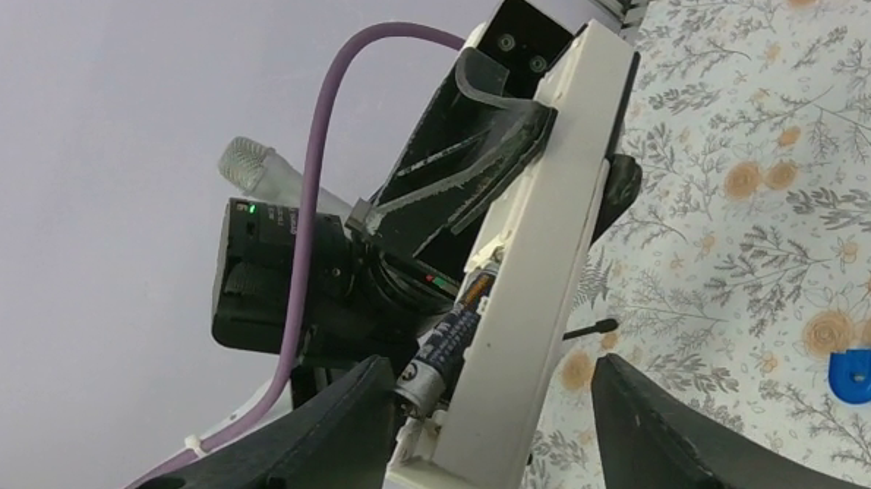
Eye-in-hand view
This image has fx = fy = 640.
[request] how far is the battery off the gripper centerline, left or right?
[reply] 1.5 centimeters left
